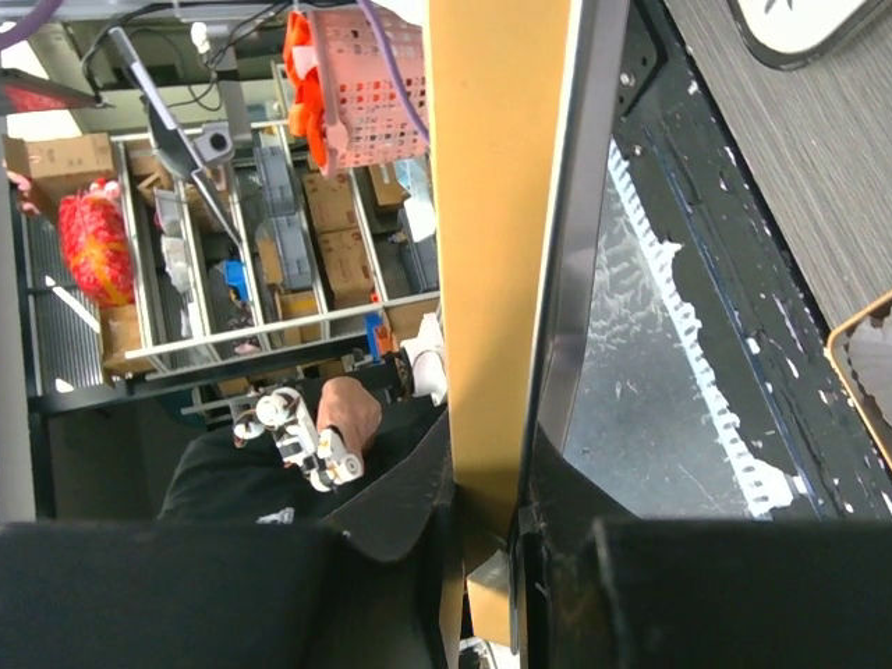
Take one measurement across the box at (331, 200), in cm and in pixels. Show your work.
True size ≈ 30.7 cm
Opposite edges: (308, 205), (353, 197)
Size in pixels = sqrt((353 - 308)^2 + (205 - 197)^2) = 46 px
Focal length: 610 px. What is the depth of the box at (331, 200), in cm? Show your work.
Distance = focal length * true size / size in pixels = 610 * 30.7 / 46 = 407.1 cm
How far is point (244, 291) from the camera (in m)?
3.844
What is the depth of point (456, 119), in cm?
6.2
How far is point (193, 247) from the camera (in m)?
3.763
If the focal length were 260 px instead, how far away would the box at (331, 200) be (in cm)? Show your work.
Distance = focal length * true size / size in pixels = 260 * 30.7 / 46 = 173.5 cm
